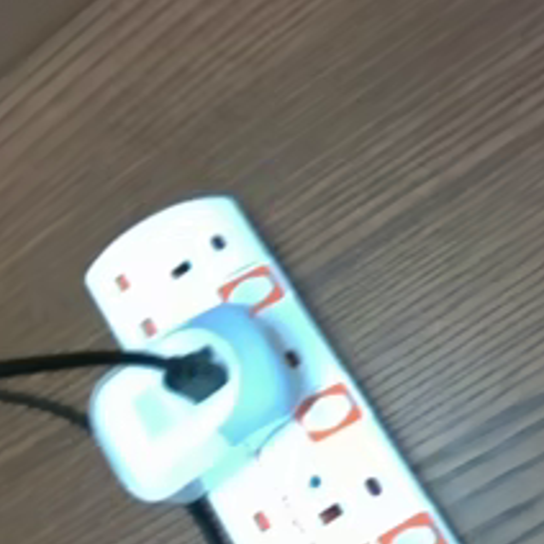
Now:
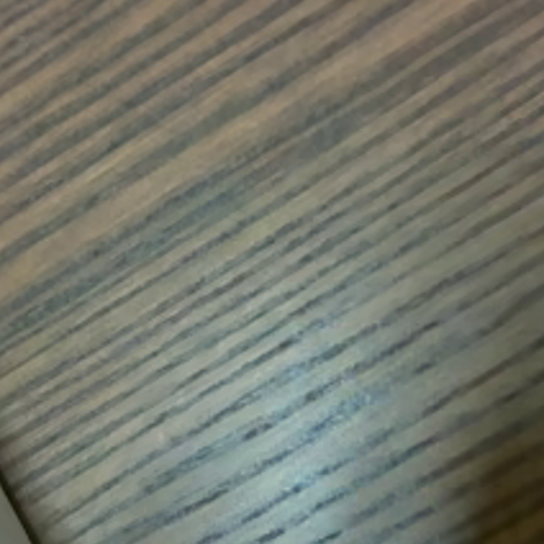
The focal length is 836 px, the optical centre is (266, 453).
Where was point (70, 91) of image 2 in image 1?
[348, 179]
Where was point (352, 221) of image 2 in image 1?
[465, 224]
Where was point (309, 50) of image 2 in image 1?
[446, 159]
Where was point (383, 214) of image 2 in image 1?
[478, 220]
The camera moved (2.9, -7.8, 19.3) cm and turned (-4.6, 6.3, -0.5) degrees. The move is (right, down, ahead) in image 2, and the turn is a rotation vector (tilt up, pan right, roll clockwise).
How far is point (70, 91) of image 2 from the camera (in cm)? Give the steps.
In image 1: (348, 179)
Lens distortion: small
With the camera's turn undone = (348, 179) rotated by (4.6, -6.3, 0.5) degrees = (260, 104)
Disparity in x = 260 − 70 = 190 px
Pixels from centre = 260 − 266 = -6 px
Depth = (focal length × move right − pixels from centre × move ahead) / disparity = (836 × 2.9 − (-6) × 19.3) / 190 = (2424.4 − (-115.8)) / 190 = 2540.2 / 190 = 13.4 cm
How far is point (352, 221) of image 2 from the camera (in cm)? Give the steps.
In image 1: (465, 224)
Lens distortion: small
With the camera's turn undone = (465, 224) rotated by (4.6, -6.3, 0.5) degrees = (376, 157)
Disparity in y = 157 − 221 = -64 px
Pixels from centre = 157 − 453 = -296 px
Depth = (focal length × move down − pixels from centre × move ahead) / disparity = (836 × (-7.8) − (-296) × 19.3) / (-64) = (-6520.8 − (-5712.8)) / (-64) = -808 / (-64) = 12.6 cm
